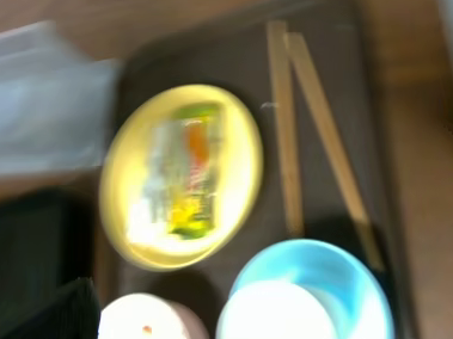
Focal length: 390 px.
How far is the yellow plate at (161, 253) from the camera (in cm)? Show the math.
Physical size ≈ 18.7 cm
Edges: (150, 268), (211, 87)
Size in pixels = √((211 − 150)² + (268 − 87)²) = 191 px
Depth = focal length × physical size ÷ size in pixels = 390 × 18.7 ÷ 191 = 38.2 cm
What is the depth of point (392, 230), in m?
0.305
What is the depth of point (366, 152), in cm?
33.0
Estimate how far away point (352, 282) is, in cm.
28.7
